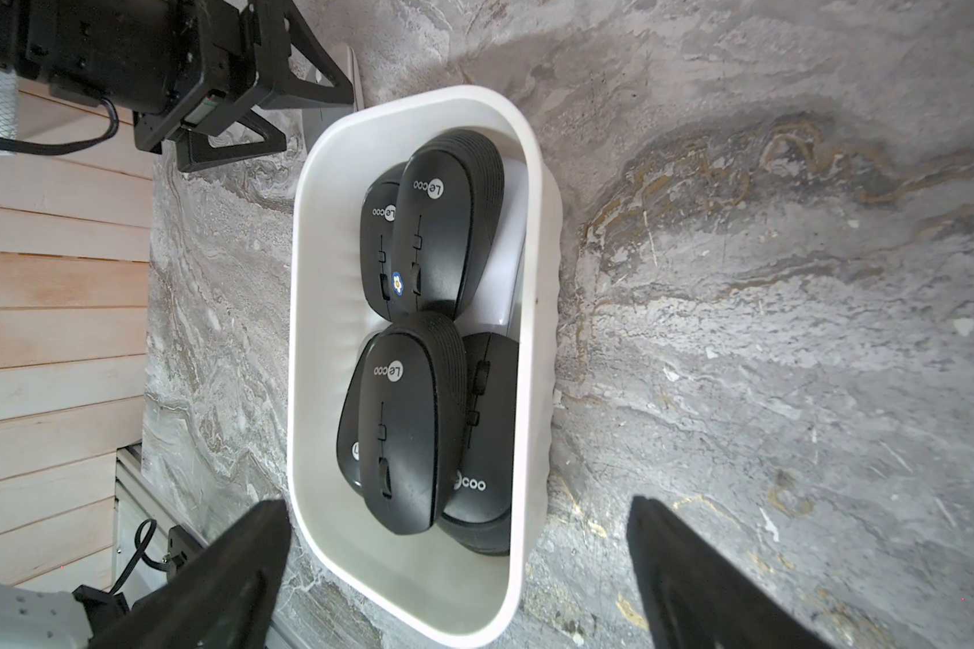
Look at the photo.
**Question:** For alignment with the stickered black mouse at (473, 521), how should the TCP move sideways and vertically in the tool frame? Roughly is fine.
**Answer:** 0 in right and 3 in down should do it.

**Question:** By how much should the gripper move forward to bring its tips level with the stickered black mouse at (473, 521)? Roughly is fine.
**Answer:** Roughly 2 in.

